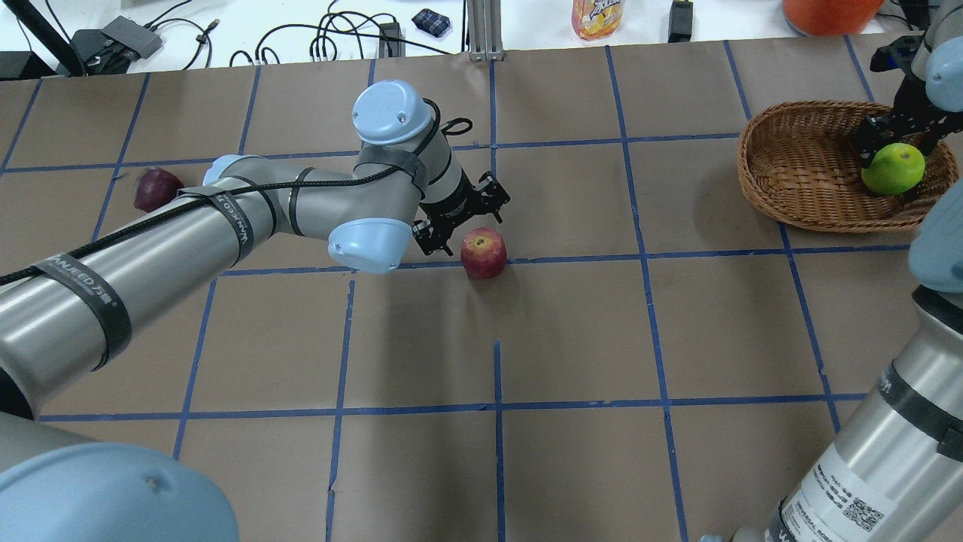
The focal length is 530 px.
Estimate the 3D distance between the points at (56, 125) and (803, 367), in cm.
144.7
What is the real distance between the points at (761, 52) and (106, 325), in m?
1.159
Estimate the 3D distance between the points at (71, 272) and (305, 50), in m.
0.990
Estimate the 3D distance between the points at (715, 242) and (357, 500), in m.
0.686
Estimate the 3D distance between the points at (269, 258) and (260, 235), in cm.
42.8
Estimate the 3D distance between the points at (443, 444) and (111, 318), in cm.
50.7
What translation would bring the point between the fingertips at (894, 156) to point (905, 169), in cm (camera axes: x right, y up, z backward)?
-0.7, -2.7, 3.1
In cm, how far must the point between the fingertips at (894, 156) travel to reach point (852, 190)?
7.4
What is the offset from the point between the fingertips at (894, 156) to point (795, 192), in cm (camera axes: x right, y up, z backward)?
-13.5, -5.1, -4.1
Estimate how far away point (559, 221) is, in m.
0.909
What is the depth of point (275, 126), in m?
1.035
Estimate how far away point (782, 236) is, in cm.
87.2
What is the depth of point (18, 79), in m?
1.144
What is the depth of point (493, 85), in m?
1.040
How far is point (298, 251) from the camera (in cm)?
91.3
